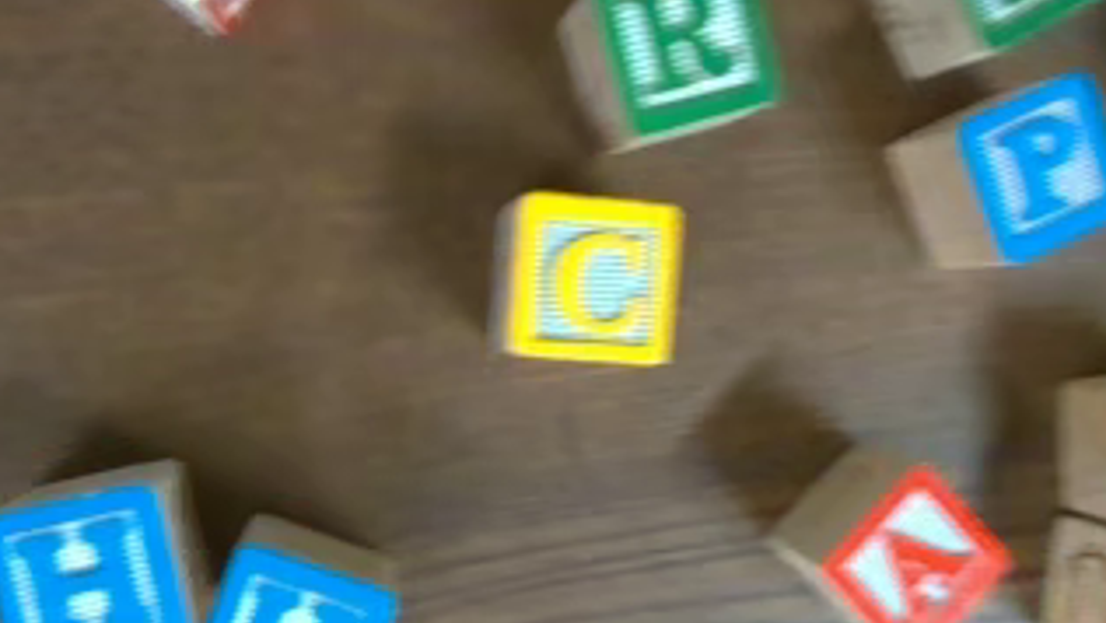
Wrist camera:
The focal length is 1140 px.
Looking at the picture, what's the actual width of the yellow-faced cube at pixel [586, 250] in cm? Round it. 3 centimetres
